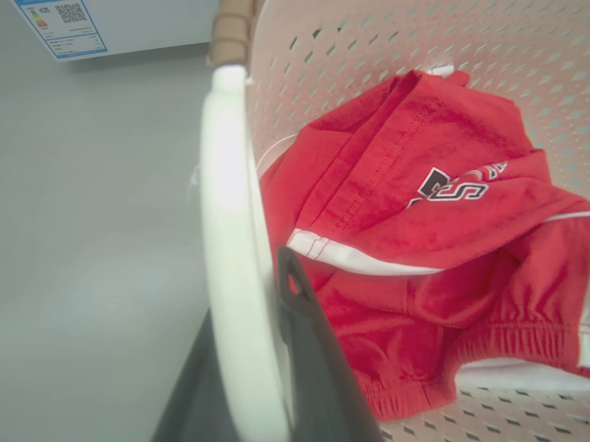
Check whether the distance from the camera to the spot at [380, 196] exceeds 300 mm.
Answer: no
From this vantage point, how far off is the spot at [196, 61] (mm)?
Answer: Somewhere near 456 mm.
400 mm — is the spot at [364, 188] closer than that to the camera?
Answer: yes
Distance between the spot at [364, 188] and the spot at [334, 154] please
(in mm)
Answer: I get 33 mm.
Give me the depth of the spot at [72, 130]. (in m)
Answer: 0.395 m.
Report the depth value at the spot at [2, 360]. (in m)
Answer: I'd estimate 0.322 m.
